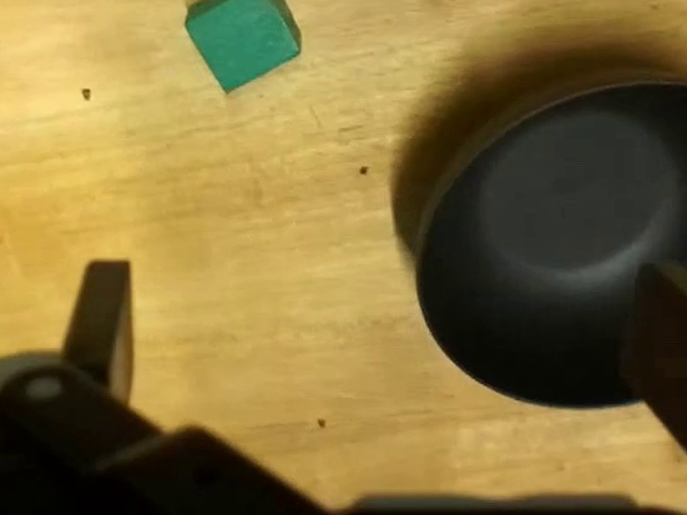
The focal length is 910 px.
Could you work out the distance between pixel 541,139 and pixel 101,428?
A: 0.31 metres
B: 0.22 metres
A: 0.31 metres
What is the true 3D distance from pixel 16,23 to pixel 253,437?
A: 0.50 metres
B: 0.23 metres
B: 0.23 metres
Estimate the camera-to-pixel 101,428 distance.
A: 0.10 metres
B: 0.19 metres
A: 0.10 metres
